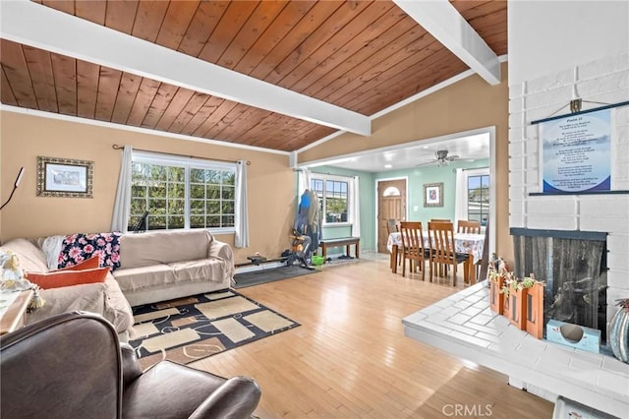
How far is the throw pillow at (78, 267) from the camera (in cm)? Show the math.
Edge pixels: (58, 271), (99, 255)
True size ≈ 39.1 cm
Size in pixels = √((99 - 58)² + (271 - 255)²) = 44 px
Focal length ≈ 290 px
Depth = focal length · true size / size in pixels = 290 · 39.1 / 44 = 257.7 cm
